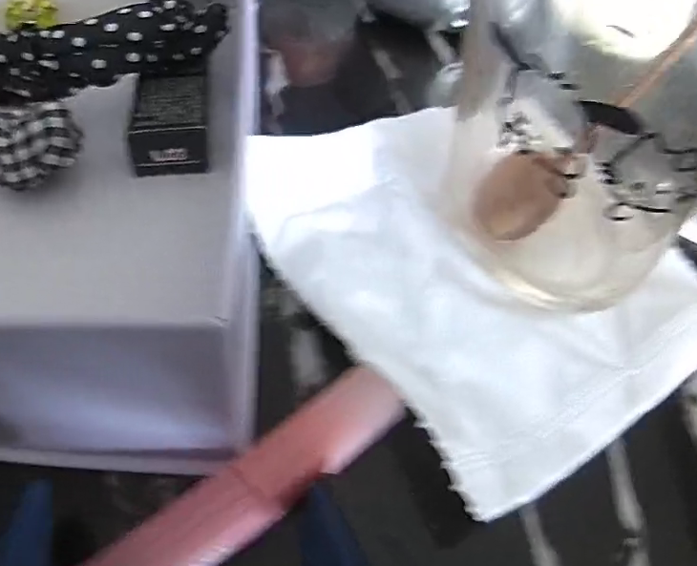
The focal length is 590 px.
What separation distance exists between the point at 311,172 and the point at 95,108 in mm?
90

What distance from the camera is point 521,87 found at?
12.1 cm

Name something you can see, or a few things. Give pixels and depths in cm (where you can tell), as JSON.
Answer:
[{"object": "long pink bar", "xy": [191, 539], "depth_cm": 10.7}, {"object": "glass mug", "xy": [600, 81]}, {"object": "white napkin", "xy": [475, 329], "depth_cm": 15.9}]

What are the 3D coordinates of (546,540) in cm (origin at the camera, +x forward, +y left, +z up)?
(12.7, -5.1, -5.9)

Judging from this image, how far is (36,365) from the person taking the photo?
0.289 feet

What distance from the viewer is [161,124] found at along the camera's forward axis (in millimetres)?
169

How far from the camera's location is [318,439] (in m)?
0.126

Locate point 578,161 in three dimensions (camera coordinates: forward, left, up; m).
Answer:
(0.122, -0.052, 0.027)

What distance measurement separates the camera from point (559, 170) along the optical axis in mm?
127

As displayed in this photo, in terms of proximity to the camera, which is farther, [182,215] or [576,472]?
[182,215]

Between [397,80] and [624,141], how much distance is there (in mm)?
140

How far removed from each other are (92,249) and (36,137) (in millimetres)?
37

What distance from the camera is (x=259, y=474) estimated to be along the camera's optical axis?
11.8cm

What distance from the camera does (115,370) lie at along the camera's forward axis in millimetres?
92

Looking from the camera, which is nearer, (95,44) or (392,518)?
(392,518)

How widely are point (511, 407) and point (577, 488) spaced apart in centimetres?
2.8

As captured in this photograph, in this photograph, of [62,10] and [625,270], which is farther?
[62,10]

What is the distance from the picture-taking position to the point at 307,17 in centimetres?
26.8
